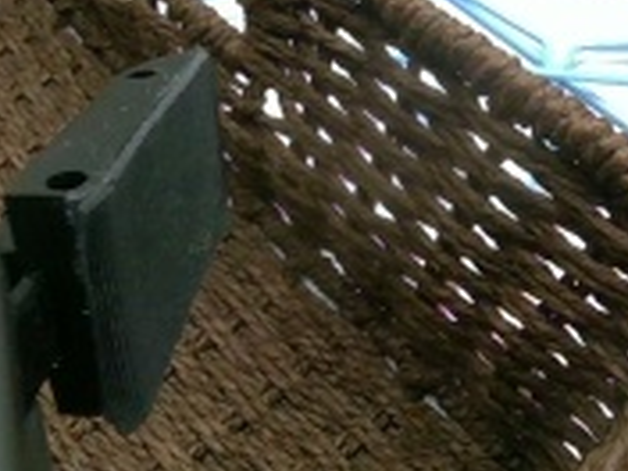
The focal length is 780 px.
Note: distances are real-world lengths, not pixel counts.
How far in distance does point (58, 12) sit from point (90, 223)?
26.6 cm

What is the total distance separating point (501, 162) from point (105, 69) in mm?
193

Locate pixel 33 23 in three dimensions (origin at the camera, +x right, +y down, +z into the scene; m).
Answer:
(-0.110, -0.085, 0.316)

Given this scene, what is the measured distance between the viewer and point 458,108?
16.0 cm

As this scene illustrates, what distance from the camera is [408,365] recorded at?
22.9 centimetres

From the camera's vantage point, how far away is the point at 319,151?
20.9cm

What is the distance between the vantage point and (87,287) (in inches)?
3.16

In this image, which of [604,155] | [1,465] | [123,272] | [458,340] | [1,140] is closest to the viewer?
[1,465]

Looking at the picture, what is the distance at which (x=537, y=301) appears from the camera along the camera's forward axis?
0.17 m

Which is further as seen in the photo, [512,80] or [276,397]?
[276,397]

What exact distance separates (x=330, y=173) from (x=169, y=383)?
0.08m

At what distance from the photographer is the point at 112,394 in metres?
0.09

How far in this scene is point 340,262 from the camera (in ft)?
0.76

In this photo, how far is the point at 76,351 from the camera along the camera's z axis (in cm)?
8.4

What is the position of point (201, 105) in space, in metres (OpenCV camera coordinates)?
(-0.015, -0.018, 0.105)

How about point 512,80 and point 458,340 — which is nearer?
point 512,80

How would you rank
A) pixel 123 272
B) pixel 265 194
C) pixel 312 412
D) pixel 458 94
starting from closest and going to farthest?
pixel 123 272 → pixel 458 94 → pixel 312 412 → pixel 265 194

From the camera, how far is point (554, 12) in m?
0.34

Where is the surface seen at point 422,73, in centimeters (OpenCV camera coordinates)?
(2.4, -3.5, 16.5)

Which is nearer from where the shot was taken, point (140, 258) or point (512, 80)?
point (140, 258)

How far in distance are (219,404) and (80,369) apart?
145mm

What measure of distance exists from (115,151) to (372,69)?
10.5 cm

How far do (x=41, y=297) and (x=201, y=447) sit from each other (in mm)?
147
